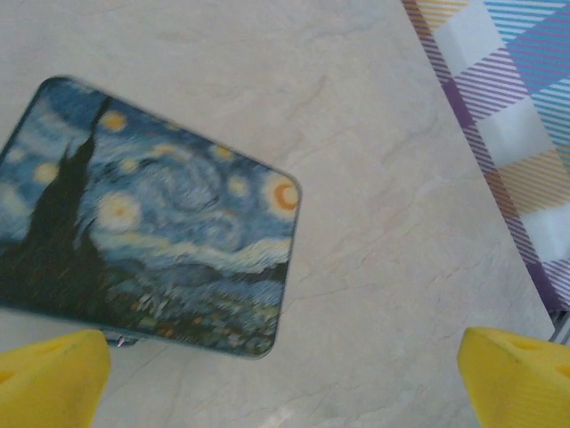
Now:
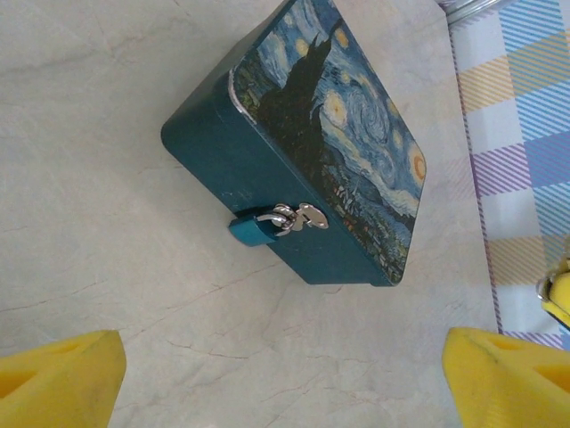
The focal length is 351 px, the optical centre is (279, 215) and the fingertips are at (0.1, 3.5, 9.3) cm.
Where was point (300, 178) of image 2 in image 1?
[73, 324]
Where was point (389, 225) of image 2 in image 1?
[239, 294]
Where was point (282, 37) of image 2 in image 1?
[11, 180]
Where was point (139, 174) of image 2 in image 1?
out of view
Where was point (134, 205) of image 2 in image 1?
out of view
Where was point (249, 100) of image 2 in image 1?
out of view
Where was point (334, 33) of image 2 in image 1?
[98, 123]
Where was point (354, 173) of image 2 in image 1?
[163, 270]
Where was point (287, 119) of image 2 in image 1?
[36, 270]
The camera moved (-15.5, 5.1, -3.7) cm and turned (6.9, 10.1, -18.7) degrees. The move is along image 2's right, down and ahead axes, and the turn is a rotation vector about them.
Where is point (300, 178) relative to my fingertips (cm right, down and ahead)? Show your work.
In image 1: (73, 324)
Lens distortion: small
With the camera's turn undone = (73, 324) rotated by (-6.9, -10.1, 18.7) degrees = (-68, 293)
Parallax in x = -68 - 300 = -368 px
Pixels from centre = -68 - 279 = -347 px
Depth = (focal length × move right - pixels from centre × move ahead) / parallax = (351 × (-15.5) - (-347) × (-3.7)) / (-368) = (-5440.5 - 1283.9) / (-368) = -6724.4 / (-368) = 18.3 cm
Right of the camera = (x - centre x) × depth / focal length = (300 - 279) × 18.3 / 351 = 1.1 cm
Down from the camera = (y - centre y) × depth / focal length = (178 - 215) × 18.3 / 351 = -1.9 cm
From the fingertips = (right, down, depth) - fingertips = (1.1, -1.9, 18.3) - (0.1, 3.5, 9.3) = (1.0, -5.4, 9.0) cm
Between the fingers? no
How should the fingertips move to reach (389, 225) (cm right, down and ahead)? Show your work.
In image 1: (239, 294)
Lens distortion: small
With the camera's turn undone = (239, 294) rotated by (-6.9, -10.1, 18.7) degrees = (140, 315)
Parallax in x = 140 - 389 = -249 px
Pixels from centre = 140 - 279 = -139 px
Depth = (focal length × move right - pixels from centre × move ahead) / parallax = (351 × (-15.5) - (-139) × (-3.7)) / (-249) = (-5440.5 - 514.3) / (-249) = -5954.8 / (-249) = 23.9 cm
Right of the camera = (x - centre x) × depth / focal length = (389 - 279) × 23.9 / 351 = 7.5 cm
Down from the camera = (y - centre y) × depth / focal length = (225 - 215) × 23.9 / 351 = 0.7 cm
From the fingertips = (right, down, depth) - fingertips = (7.5, 0.7, 23.9) - (0.1, 3.5, 9.3) = (7.4, -2.8, 14.6) cm
Between the fingers? no
